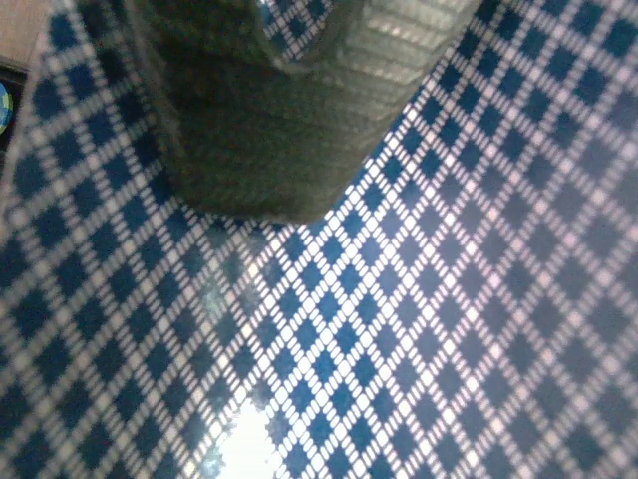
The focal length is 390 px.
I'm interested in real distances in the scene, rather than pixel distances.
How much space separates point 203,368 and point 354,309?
15 millimetres

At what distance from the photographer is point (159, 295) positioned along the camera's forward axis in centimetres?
3.1

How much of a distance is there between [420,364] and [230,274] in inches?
0.80

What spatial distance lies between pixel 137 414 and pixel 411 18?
37mm

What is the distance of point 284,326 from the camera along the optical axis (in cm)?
3.9

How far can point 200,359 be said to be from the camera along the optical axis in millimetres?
34

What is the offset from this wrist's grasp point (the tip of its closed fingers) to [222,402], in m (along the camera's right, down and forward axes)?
(-0.010, -0.020, -0.060)

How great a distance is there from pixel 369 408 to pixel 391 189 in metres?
0.02

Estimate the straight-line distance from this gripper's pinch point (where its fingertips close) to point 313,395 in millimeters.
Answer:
59

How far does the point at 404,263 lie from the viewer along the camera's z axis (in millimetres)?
38

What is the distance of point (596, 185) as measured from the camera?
30 mm

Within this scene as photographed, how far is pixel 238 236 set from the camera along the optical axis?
1.46 inches

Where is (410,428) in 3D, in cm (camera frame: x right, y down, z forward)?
(0.9, 1.9, 3.9)

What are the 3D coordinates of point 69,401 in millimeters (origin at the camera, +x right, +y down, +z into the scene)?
(-16, 10, 25)

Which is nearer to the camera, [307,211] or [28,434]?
[28,434]

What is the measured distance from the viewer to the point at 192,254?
3.4 centimetres

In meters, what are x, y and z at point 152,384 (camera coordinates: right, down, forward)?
(-0.013, 0.011, 0.030)

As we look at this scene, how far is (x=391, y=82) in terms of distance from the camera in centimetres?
3.4

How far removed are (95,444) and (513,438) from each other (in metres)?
0.03

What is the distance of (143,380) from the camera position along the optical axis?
0.03 metres

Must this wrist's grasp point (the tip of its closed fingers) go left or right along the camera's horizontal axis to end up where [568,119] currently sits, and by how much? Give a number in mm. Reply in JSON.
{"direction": "right", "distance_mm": 20}
